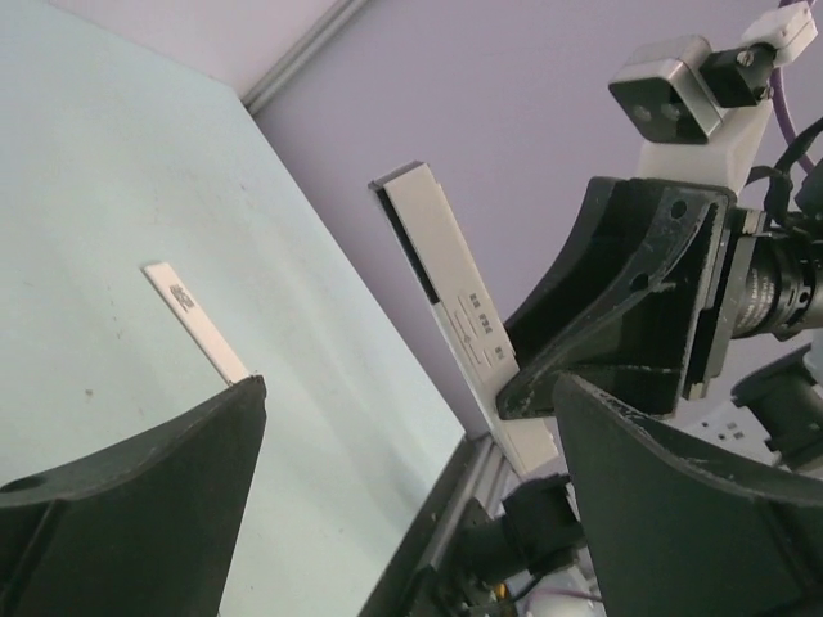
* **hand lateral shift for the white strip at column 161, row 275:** left 9 inches
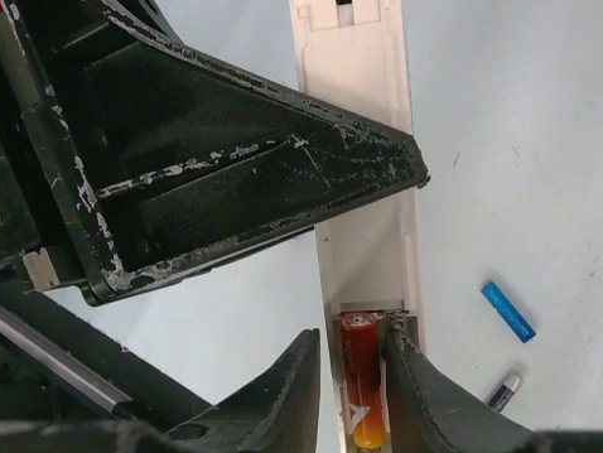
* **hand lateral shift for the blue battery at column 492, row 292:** right 3 inches
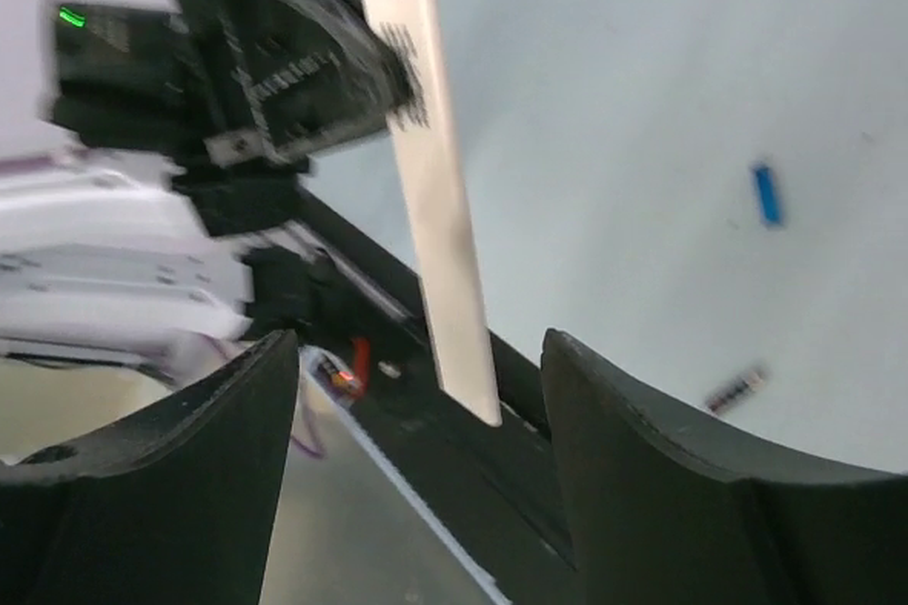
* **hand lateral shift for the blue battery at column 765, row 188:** right 9 inches
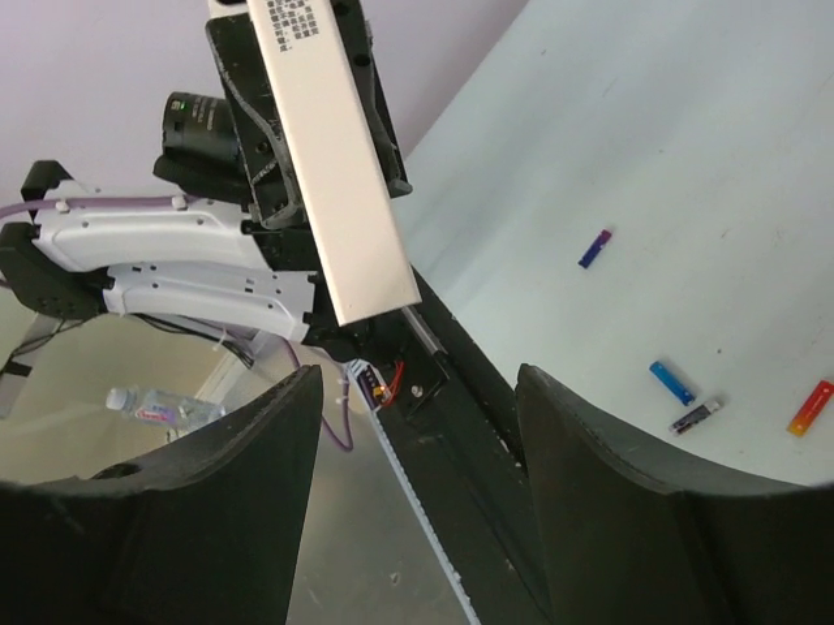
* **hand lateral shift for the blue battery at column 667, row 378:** right 8 inches
